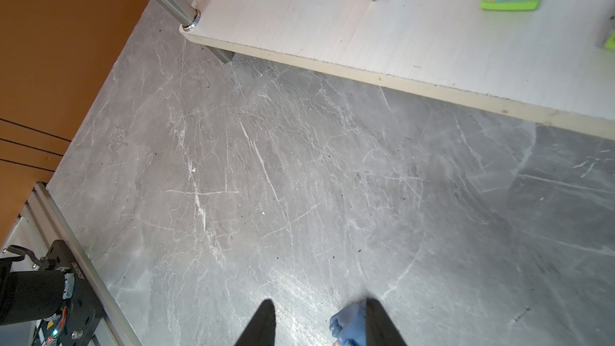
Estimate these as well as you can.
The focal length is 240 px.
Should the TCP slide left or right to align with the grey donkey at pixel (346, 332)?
Right.
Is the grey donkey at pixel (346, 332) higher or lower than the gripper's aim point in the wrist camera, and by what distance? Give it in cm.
8.7 centimeters down.
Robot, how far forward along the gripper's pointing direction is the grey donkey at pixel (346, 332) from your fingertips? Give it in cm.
4.8 centimeters.
